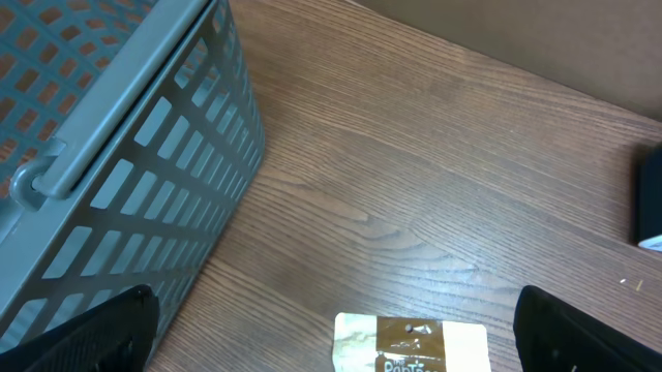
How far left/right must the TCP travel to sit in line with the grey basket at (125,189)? 10.1 centimeters left.
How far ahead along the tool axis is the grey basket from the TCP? 7.5 centimeters.
